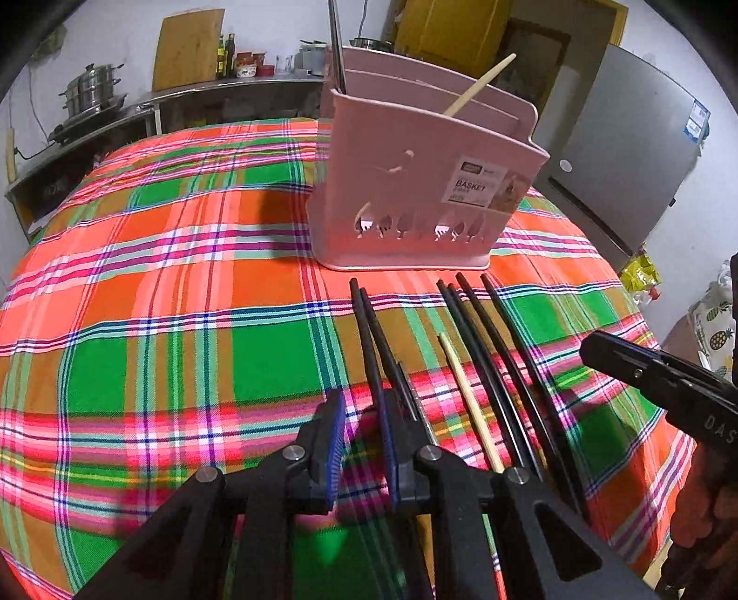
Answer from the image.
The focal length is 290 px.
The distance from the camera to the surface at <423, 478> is 67 mm.
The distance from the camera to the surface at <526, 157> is 146 mm.
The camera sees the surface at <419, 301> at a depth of 182 mm.
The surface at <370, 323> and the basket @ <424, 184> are 87 mm apart.
